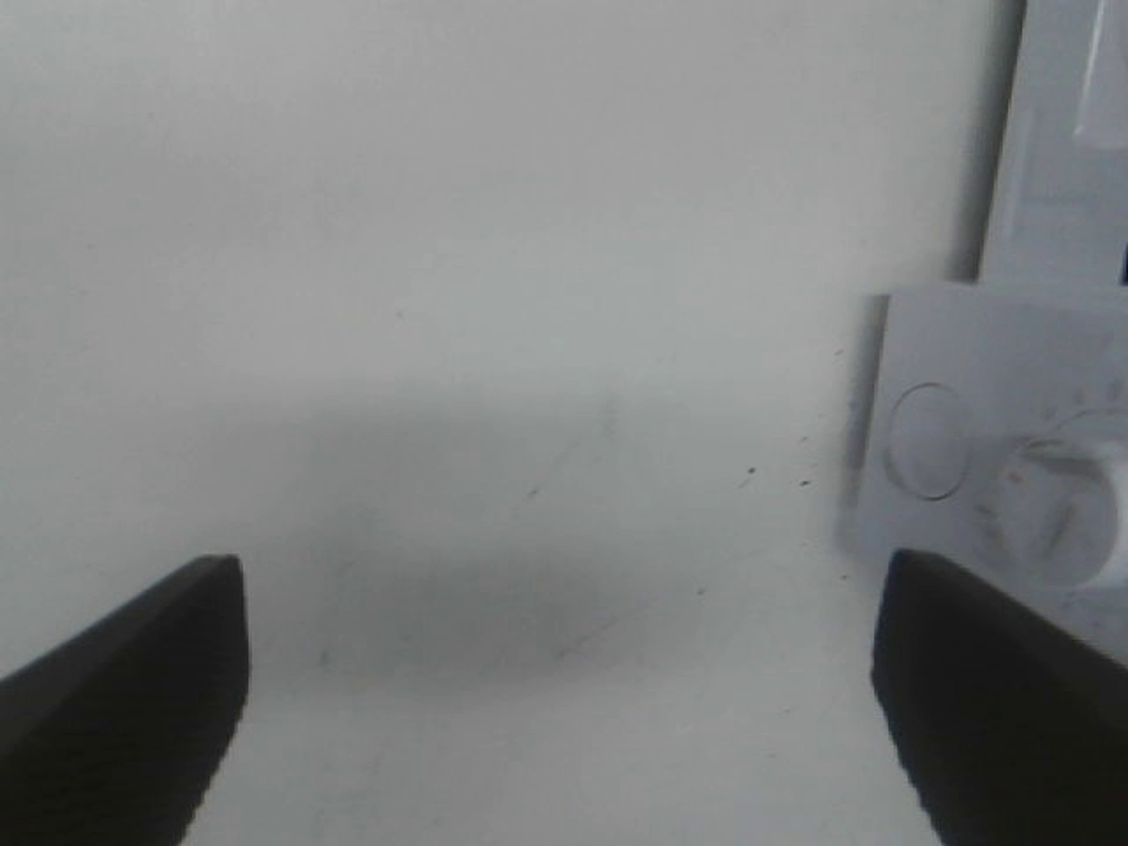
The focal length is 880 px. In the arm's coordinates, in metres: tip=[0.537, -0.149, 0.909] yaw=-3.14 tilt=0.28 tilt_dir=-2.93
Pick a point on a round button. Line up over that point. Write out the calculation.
Round button: at (929, 436)
Going straight down, the gripper lands at: (410, 337)
Gap right in the image ≈ 0.159 m
Gap up in the image ≈ -0.032 m
Image right, in the arm's axes = (cos(yaw), sin(yaw)) = (cos(-3.14), sin(-3.14)) = (-1.000, -0.002)
Image up, in the arm's axes = (-sin(yaw), cos(yaw)) = (0.002, -1.000)
Move = gap right × image right + gap up × image up = 0.159 × (-1.000, -0.002) + (-0.032) × (0.002, -1.000) = (-0.159, 0.032) m
New position = tip + move = (0.537, -0.149) + (-0.159, 0.032) = (0.378, -0.117) m
Length of the move = √((-0.159)² + 0.032²) = 0.162 m
Lined up before moving (within 0.02 m)? 0.162 ≥ 0.02, so no
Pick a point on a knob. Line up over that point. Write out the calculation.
Knob: at (1063, 501)
Going straight down, the gripper lands at: (410, 337)
Gap right in the image ≈ 0.143 m
Gap up in the image ≈ -0.023 m
Image right, in the arm's axes = (cos(yaw), sin(yaw)) = (cos(-3.14), sin(-3.14)) = (-1.000, -0.002)
Image up, in the arm's axes = (-sin(yaw), cos(yaw)) = (0.002, -1.000)
Move = gap right × image right + gap up × image up = 0.143 × (-1.000, -0.002) + (-0.023) × (0.002, -1.000) = (-0.143, 0.023) m
New position = tip + move = (0.537, -0.149) + (-0.143, 0.023) = (0.394, -0.126) m
Length of the move = √((-0.143)² + 0.023²) = 0.145 m
Lined up before moving (within 0.02 m)? 0.145 ≥ 0.02, so no
